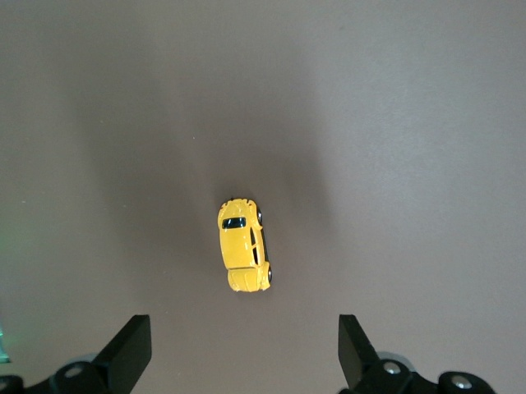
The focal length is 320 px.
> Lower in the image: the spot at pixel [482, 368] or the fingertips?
The spot at pixel [482, 368]
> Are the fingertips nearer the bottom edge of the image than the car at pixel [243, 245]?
Yes
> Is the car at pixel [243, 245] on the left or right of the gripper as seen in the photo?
Left
